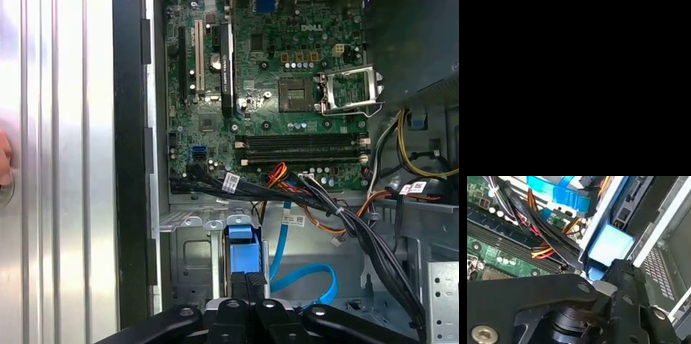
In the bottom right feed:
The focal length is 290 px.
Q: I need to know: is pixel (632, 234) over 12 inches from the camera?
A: no
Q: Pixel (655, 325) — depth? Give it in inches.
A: 4.4
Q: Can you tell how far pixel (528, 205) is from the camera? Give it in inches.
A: 11.4
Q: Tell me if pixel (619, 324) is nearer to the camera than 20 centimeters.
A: yes
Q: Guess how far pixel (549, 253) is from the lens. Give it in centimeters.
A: 28.8
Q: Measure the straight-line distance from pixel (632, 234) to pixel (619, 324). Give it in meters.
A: 0.113
